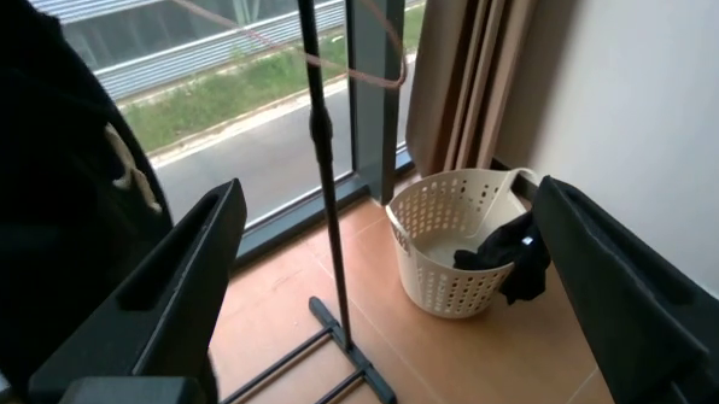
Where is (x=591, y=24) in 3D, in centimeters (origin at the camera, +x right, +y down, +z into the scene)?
(67.0, -51.2, 111.9)

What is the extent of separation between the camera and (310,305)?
122.9cm

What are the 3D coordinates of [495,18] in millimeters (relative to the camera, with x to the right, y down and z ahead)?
(367, -496, 1055)

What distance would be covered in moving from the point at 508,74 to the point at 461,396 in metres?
0.97

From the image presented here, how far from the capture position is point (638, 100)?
1.12 m

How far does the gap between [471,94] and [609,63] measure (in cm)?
39.9

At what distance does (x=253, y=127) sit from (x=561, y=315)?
1210 millimetres

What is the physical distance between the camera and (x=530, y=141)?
4.885 ft

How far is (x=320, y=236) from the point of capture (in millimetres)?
1391

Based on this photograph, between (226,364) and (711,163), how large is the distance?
1.47 meters

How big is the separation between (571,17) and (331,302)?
1.14 m

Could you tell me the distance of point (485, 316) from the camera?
51.53 inches

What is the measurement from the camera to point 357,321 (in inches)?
48.70

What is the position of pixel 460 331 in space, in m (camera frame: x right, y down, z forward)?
(0.329, 0.423, 1.268)

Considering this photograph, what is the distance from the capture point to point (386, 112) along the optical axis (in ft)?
4.12

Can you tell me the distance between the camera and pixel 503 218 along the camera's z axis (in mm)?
1275

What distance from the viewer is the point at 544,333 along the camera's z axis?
130.5 cm

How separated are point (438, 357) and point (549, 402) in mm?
358
